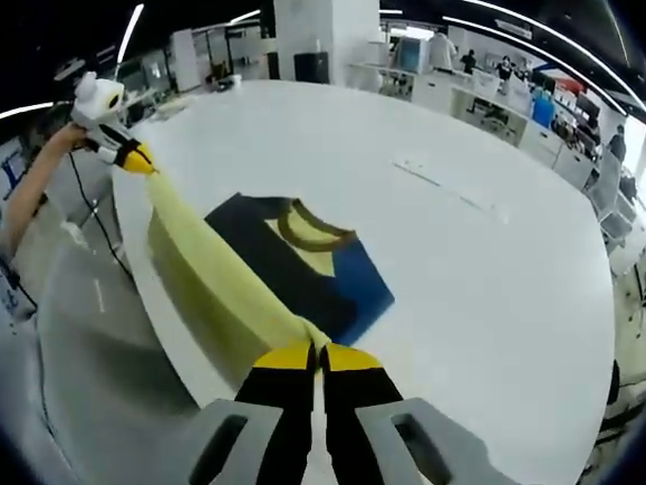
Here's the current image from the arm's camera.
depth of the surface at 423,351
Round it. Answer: 24 cm
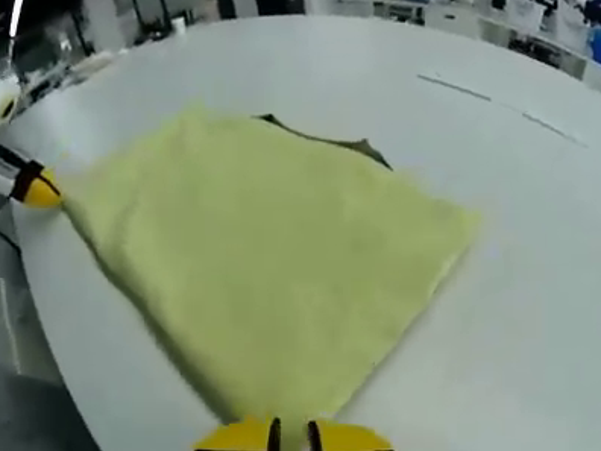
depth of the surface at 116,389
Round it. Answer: 15 cm
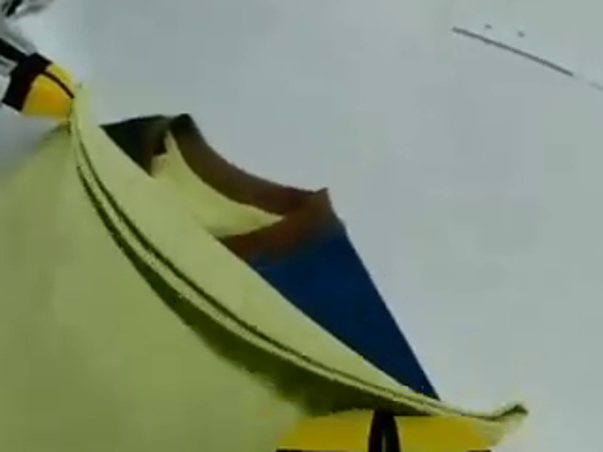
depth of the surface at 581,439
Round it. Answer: 10 cm
